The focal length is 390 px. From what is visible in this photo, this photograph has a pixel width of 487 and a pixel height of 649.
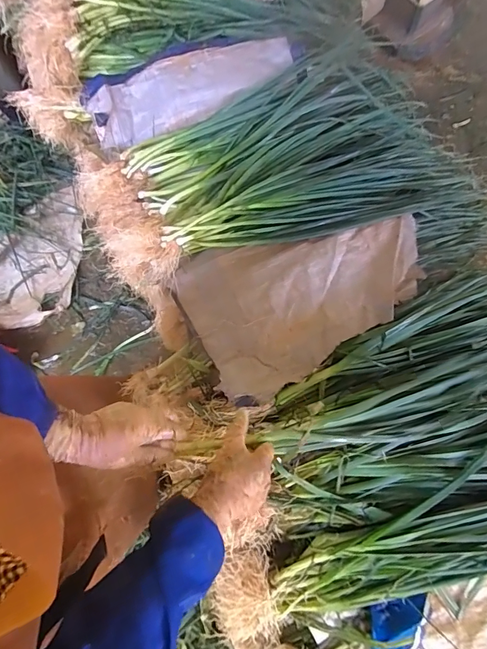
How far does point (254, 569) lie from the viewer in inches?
24.95

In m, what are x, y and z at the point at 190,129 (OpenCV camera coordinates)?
(-0.121, -0.452, 0.899)

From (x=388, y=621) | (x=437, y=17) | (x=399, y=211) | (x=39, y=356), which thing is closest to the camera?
(x=388, y=621)

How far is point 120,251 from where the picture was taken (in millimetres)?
871

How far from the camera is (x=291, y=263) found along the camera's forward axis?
80.5cm

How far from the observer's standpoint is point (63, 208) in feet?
5.049

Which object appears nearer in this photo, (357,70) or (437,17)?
(357,70)

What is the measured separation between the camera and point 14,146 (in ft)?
5.094

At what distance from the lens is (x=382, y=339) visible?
0.698 metres

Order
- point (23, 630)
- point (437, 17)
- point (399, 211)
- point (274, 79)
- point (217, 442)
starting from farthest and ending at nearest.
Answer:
1. point (437, 17)
2. point (274, 79)
3. point (399, 211)
4. point (217, 442)
5. point (23, 630)

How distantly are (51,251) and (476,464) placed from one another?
1.509m

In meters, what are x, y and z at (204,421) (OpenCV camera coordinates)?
(-0.069, 0.172, 0.682)

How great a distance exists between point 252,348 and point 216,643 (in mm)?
877

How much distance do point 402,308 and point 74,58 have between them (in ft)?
3.159

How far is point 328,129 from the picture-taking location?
0.922m

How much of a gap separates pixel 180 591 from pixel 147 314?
1.134m

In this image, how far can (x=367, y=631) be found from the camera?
65.8 centimetres

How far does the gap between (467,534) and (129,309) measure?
1.210 metres

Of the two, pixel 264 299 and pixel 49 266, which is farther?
pixel 49 266

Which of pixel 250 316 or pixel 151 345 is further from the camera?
pixel 151 345

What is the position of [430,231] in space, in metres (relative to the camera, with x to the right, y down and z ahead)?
(0.424, -0.211, 0.867)

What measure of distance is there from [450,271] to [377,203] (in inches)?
9.84

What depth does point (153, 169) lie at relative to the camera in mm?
910
